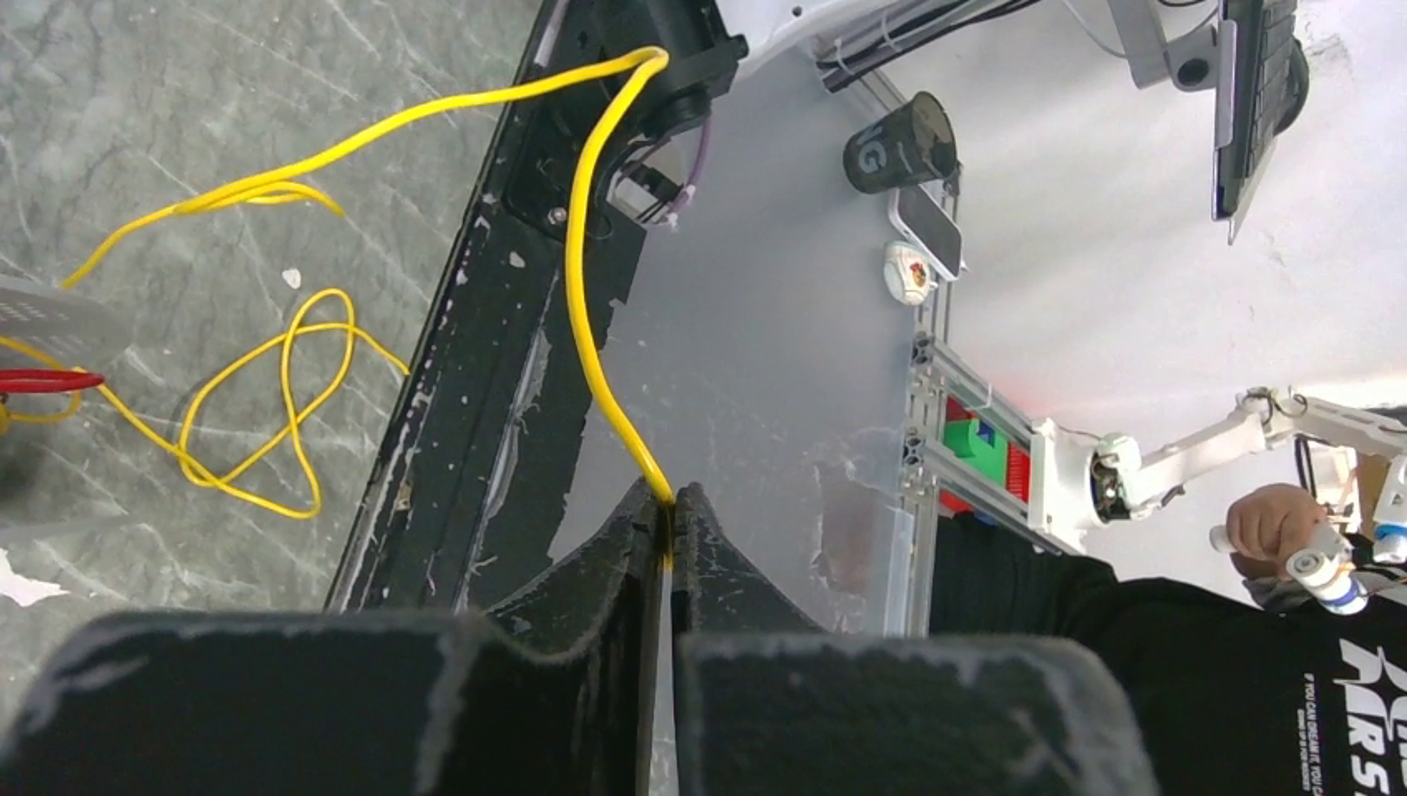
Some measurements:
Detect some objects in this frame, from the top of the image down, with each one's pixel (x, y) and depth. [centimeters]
- black monitor: [1266, 88]; 50.5 cm
- black cup: [913, 145]; 68.6 cm
- white smartphone: [915, 214]; 81.7 cm
- white round object: [908, 276]; 77.3 cm
- red plastic bin: [1017, 475]; 91.4 cm

